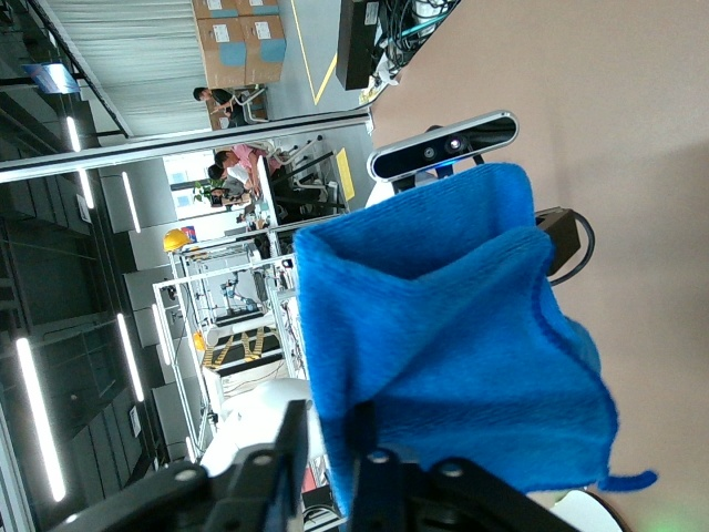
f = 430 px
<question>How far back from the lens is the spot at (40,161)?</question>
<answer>about 1.073 metres</answer>
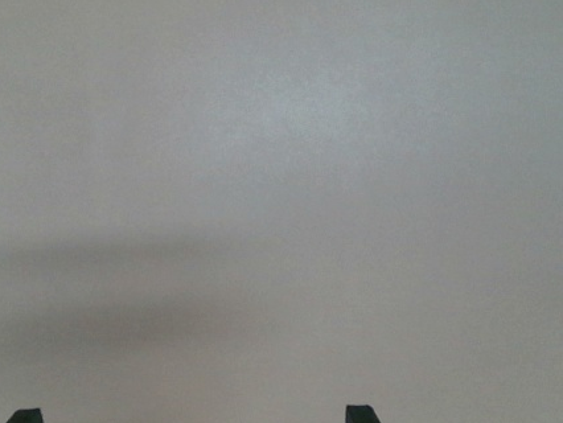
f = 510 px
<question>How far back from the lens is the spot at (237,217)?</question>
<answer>about 0.587 metres</answer>
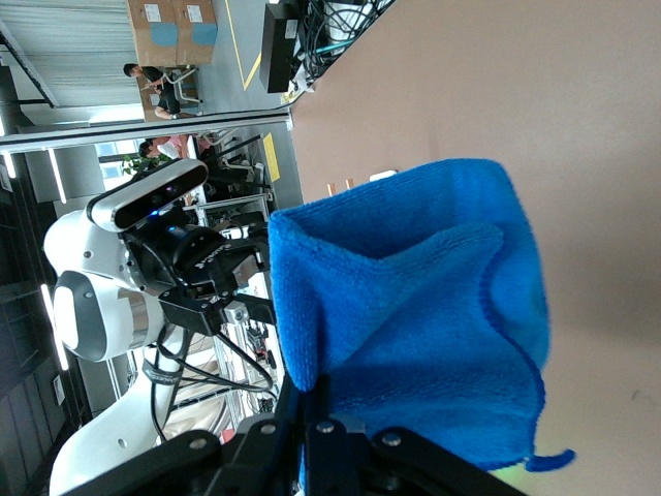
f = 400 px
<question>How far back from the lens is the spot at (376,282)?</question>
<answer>about 0.140 metres</answer>
